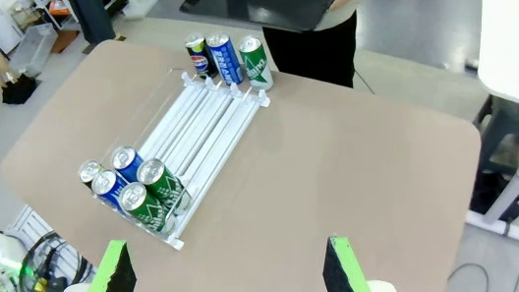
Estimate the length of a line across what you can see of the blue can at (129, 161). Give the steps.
Physical span ≈ 4.6 cm
Edges: (118, 173), (137, 154)
Apparent span = √((137 − 118)² + (173 − 154)²) = 27 px
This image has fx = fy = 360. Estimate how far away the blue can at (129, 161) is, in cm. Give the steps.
Depth = focal length × physical span ÷ apparent span = 360 × 4.6 ÷ 27 = 61.3 cm
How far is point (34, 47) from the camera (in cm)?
327.4
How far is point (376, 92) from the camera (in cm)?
184.2
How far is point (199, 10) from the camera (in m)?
0.857
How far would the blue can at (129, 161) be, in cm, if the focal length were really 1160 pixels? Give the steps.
Depth = focal length × physical span ÷ apparent span = 1160 × 4.6 ÷ 27 = 197.6 cm
